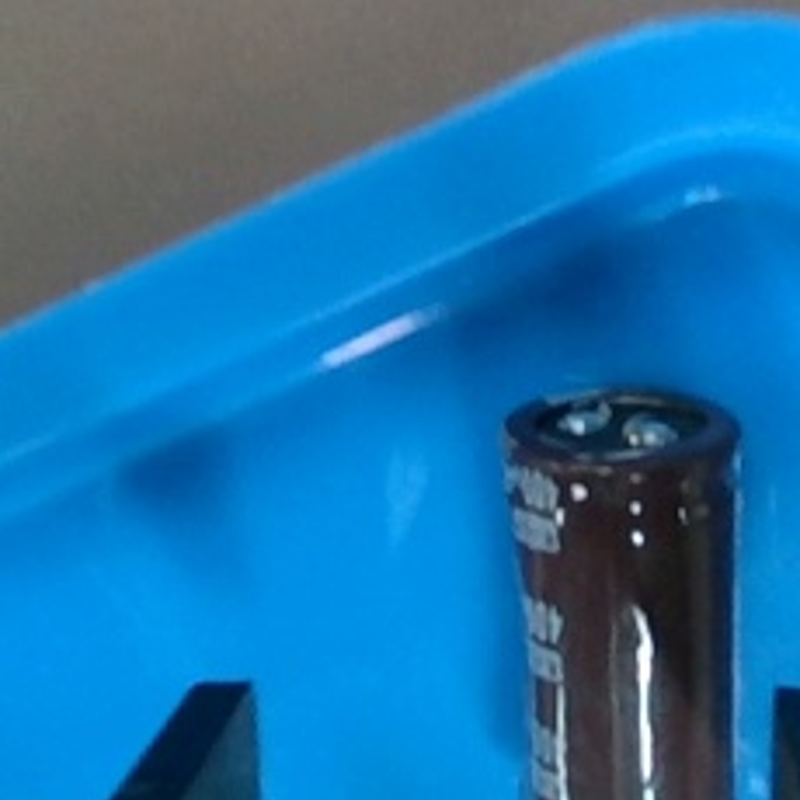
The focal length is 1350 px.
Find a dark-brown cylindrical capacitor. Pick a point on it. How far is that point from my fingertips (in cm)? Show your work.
Where the fingertips would meet: pixel (510, 795), depth: about 16.4 cm
Dark-brown cylindrical capacitor: pixel (620, 478), depth: about 15.3 cm
Ahead = object depth - fingertip depth = 15.3 - 16.4 = -1.1 cm
Right of the fingertips: about 1.3 cm
Down from the fingertips: about -4.1 cm
Straight-line distance = sqrt(ahead^2 + right^2 + down^2) = sqrt((-1.1)^2 + 1.3^2 + (-4.1)^2) = 4.4 cm
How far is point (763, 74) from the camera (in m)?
0.140
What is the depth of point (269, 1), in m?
0.174
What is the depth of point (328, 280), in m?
0.147
